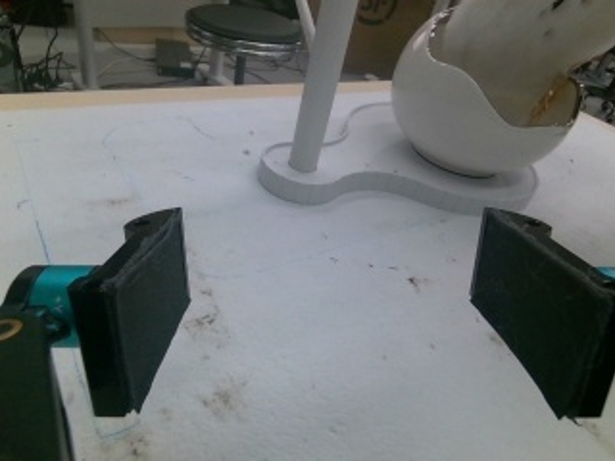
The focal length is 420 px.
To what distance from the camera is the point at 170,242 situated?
0.091 m

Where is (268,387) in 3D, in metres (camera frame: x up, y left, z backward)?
(-0.065, 0.016, -0.172)

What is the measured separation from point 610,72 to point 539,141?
435.7 centimetres

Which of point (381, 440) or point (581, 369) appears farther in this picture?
point (381, 440)

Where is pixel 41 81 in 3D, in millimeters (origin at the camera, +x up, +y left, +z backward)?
(617, 1102, -1679)

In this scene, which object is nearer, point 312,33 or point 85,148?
point 312,33

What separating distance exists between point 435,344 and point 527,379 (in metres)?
0.046

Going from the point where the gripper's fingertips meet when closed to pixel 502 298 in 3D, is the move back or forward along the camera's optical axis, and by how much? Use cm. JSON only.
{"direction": "back", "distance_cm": 1.8}

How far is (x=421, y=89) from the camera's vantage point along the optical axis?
29.1 centimetres

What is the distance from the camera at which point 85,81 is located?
1.627m

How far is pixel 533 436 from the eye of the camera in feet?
0.591

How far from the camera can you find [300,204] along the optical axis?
279mm

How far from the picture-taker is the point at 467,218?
311 mm

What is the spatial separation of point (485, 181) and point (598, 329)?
283mm

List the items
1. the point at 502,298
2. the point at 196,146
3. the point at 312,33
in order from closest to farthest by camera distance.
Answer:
the point at 502,298
the point at 312,33
the point at 196,146

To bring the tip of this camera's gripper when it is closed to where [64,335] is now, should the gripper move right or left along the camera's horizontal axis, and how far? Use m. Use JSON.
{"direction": "left", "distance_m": 0.049}

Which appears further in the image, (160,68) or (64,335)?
(160,68)

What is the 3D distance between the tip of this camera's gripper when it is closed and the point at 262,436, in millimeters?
85

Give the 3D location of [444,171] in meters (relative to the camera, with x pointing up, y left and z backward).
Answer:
(0.046, -0.107, -0.330)

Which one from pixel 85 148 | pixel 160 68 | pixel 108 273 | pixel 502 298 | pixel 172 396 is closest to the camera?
pixel 108 273

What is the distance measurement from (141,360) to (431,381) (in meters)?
0.151

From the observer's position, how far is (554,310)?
79mm

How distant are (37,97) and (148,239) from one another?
1.036 feet

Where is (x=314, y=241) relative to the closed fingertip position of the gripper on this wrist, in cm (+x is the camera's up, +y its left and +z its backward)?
(0.1, 0.2, -13.8)

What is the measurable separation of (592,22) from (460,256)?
155 millimetres

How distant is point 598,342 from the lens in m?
0.070

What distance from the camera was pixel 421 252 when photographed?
267mm
